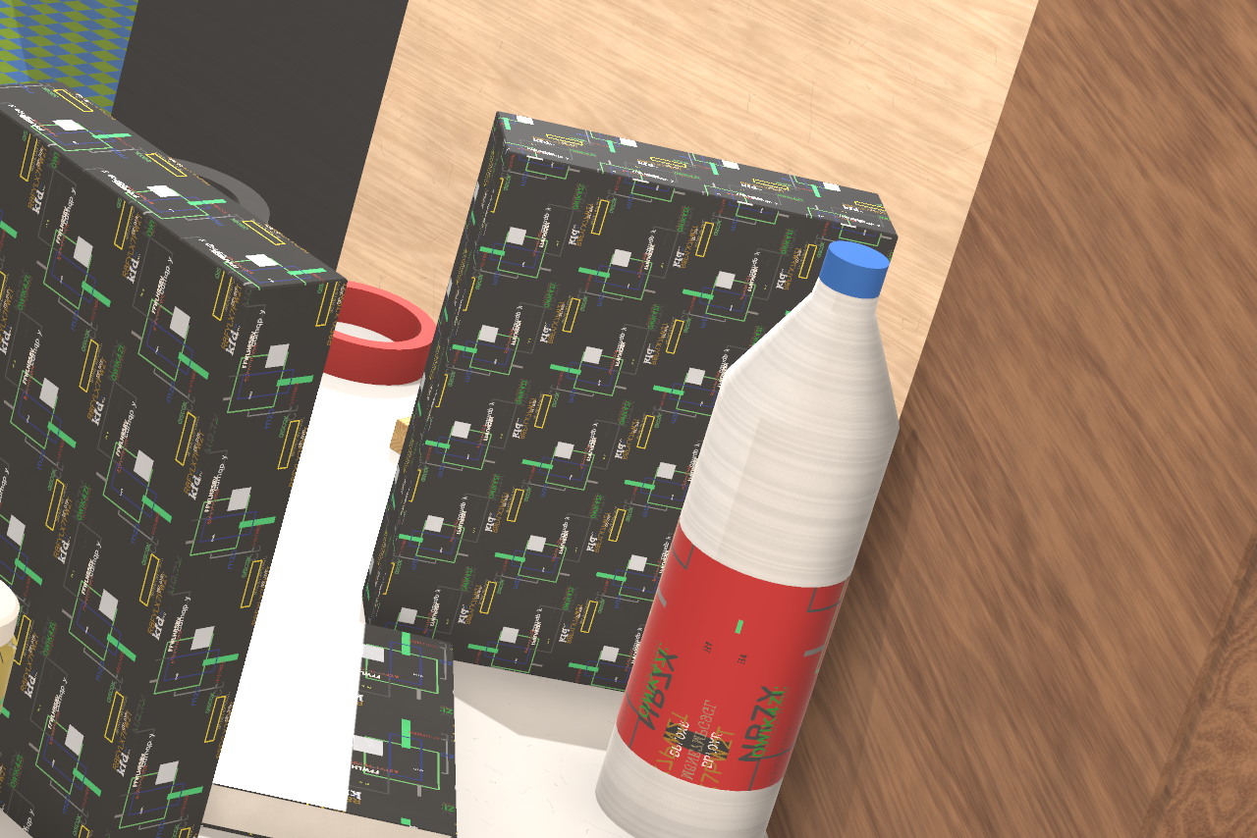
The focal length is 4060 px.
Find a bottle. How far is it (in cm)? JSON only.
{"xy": [757, 567], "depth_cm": 193.7}
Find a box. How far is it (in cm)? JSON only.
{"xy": [584, 387], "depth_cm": 206.2}
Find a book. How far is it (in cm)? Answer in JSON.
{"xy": [338, 733], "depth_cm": 196.4}
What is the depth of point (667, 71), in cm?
276.7
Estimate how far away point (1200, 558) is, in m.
1.589
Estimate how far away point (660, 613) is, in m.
1.978
